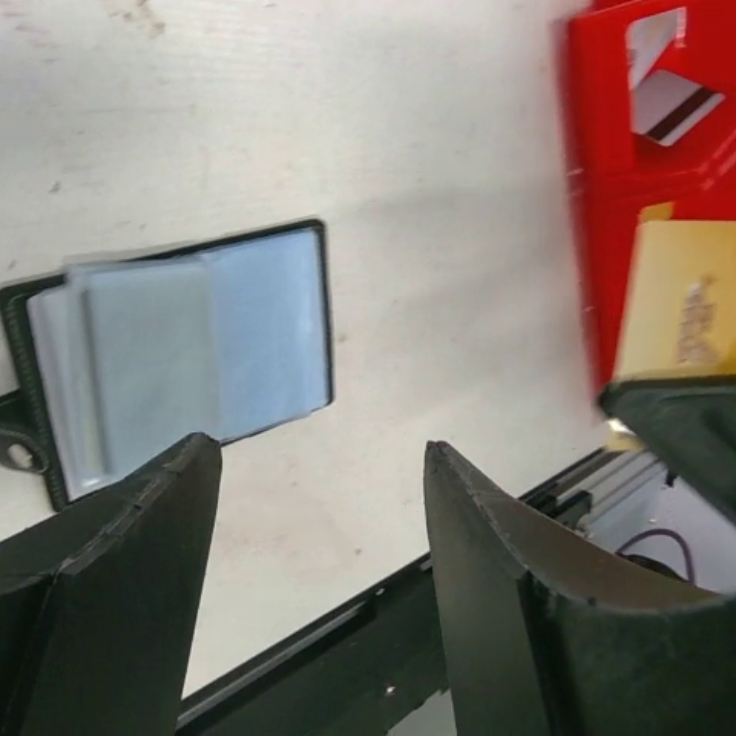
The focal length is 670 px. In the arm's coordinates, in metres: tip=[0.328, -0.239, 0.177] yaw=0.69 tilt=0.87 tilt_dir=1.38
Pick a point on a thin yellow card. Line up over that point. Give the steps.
Thin yellow card: pixel (699, 299)
Where the gripper would land: (58, 309)
Offset right in the image ≈ 0.161 m
Offset up in the image ≈ 0.011 m
Image right, in the arm's axes = (cos(yaw), sin(yaw)) = (cos(0.69), sin(0.69)) = (0.771, 0.637)
Image up, in the arm's axes = (-sin(yaw), cos(yaw)) = (-0.637, 0.771)
Move = offset right · image right + offset up · image up = 0.161 · (0.771, 0.637) + 0.011 · (-0.637, 0.771) = (0.117, 0.111) m
New position = tip + move = (0.328, -0.239) + (0.117, 0.111) = (0.445, -0.128) m
Distance to move = √(0.117² + 0.111²) = 0.161 m
Lined up to begin with (within 0.02 m)? 0.161 ≥ 0.02, so no
